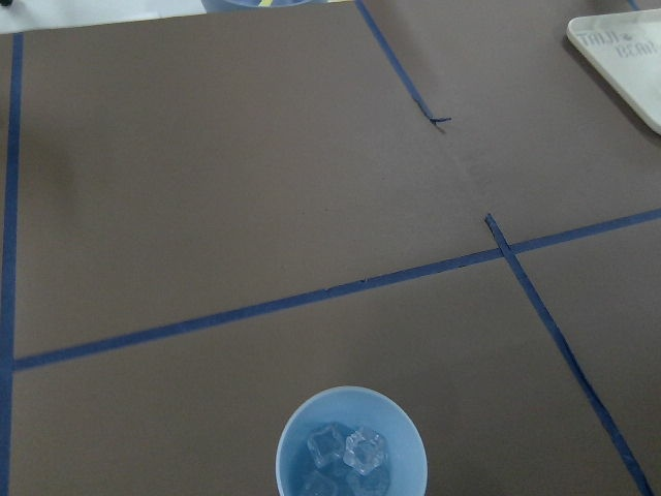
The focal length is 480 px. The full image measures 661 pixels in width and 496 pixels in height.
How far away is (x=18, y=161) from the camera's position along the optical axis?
0.427 m

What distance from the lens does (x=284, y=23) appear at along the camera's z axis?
56.9 cm

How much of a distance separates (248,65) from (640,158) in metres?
0.432

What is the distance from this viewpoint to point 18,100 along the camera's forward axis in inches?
18.31

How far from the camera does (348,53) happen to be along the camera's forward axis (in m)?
0.551

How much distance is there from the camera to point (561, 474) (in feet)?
1.084

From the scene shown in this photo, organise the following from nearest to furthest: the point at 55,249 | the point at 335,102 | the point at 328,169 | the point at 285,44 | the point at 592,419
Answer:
the point at 592,419, the point at 55,249, the point at 328,169, the point at 335,102, the point at 285,44

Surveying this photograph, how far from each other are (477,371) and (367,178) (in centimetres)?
20.0

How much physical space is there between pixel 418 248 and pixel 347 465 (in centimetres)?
19.7

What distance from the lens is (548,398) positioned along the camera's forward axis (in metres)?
0.359

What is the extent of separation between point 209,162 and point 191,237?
8.3 centimetres

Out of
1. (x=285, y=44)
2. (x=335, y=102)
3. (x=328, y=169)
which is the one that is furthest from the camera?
(x=285, y=44)

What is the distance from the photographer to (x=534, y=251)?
42.9 centimetres

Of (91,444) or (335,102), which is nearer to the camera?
(91,444)

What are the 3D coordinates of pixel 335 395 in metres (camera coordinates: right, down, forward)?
(0.003, 0.081, 0.268)

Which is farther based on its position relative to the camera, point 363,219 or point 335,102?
point 335,102

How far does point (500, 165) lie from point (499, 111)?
0.081m

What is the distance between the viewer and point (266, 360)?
354 millimetres

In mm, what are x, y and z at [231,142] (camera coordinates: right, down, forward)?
(-95, -104, 463)

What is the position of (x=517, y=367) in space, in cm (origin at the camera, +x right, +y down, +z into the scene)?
(14.4, 9.0, 36.9)

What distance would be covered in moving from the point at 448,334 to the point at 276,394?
0.465 feet

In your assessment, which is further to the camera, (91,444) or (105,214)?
(105,214)

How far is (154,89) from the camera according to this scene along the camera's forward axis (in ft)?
1.609
